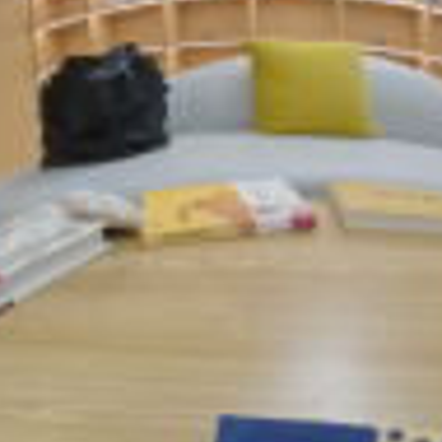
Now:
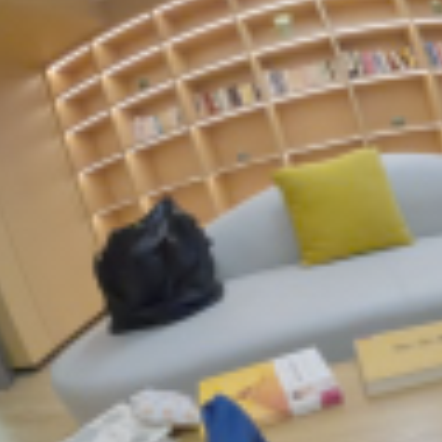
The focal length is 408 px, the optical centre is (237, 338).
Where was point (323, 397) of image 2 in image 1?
[293, 218]
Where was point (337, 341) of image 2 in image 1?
hidden
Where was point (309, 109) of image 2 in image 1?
[290, 8]
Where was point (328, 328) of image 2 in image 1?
hidden
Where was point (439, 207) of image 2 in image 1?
[410, 115]
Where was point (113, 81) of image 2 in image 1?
out of view
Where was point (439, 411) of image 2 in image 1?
[426, 258]
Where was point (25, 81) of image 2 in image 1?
out of view
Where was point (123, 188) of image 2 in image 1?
[78, 49]
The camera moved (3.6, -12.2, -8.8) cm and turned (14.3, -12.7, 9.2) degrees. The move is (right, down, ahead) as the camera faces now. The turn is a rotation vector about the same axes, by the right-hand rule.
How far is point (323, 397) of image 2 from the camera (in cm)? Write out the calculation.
Same point in image 1: (293, 218)
Lens distortion: too large to triangulate
Depth by eye ≈ 54.5 cm
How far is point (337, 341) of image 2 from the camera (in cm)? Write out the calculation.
Same point in image 1: hidden, so can't triangulate
Depth by eye ≈ 96.0 cm
